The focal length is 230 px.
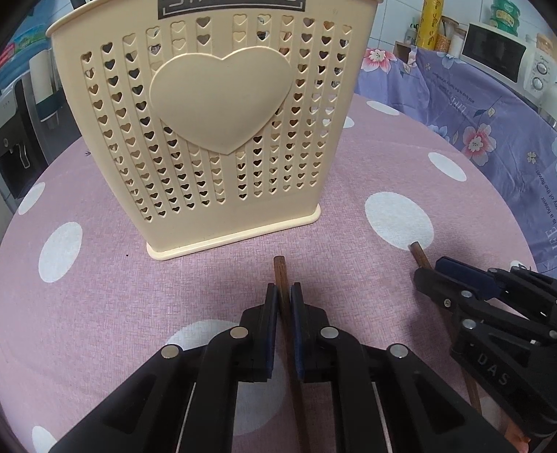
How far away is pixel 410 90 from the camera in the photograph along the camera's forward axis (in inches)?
22.53

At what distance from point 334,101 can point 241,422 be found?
16.9 cm

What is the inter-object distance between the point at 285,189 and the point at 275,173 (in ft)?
0.054

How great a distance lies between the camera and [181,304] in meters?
0.122

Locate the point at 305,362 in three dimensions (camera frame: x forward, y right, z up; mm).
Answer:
(63, 9, -44)

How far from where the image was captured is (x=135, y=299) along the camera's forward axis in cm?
12.0

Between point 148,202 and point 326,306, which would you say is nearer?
point 148,202

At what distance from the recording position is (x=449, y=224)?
0.179 meters

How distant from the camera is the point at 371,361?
0.202 feet

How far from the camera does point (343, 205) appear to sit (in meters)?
0.183

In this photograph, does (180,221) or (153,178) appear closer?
(153,178)

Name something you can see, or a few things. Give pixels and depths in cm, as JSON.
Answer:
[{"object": "cream holder", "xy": [211, 97], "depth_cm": 7.5}]

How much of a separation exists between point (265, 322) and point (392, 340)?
0.087 meters

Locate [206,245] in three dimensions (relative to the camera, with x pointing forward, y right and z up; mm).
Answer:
(145, -48, -12)

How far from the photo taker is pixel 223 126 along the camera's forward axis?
8.8 cm

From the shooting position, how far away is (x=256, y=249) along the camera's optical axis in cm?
15.1

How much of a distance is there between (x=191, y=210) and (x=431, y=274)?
153 millimetres

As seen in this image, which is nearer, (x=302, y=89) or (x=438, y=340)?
(x=302, y=89)
